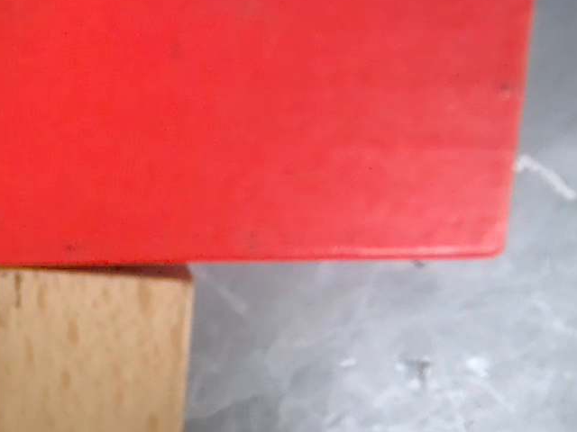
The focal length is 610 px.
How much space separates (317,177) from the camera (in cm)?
7.3

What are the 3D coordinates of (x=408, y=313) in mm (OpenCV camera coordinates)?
(15, 13, 94)

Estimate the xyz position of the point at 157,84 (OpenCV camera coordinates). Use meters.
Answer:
(-0.014, -0.014, 0.068)

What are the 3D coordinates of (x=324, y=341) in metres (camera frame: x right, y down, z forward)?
(0.004, 0.017, 0.091)

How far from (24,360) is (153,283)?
0.061 ft

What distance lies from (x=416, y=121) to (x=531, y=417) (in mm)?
48

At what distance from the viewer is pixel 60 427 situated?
0.070 meters

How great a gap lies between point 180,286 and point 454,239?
0.030 m

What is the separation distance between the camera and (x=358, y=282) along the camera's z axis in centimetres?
9.1

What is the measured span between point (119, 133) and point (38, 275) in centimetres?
1.8

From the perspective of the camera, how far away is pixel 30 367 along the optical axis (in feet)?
0.224

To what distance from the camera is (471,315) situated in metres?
0.096

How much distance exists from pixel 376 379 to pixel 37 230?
0.053m

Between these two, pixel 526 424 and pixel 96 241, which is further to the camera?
pixel 526 424

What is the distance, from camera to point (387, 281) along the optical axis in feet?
0.303

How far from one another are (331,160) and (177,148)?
0.017m

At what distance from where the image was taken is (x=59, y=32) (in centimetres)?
6.5

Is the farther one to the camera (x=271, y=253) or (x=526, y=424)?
(x=526, y=424)

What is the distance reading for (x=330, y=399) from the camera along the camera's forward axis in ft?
0.303

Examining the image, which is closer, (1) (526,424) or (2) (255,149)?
(2) (255,149)

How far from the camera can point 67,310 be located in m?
0.068
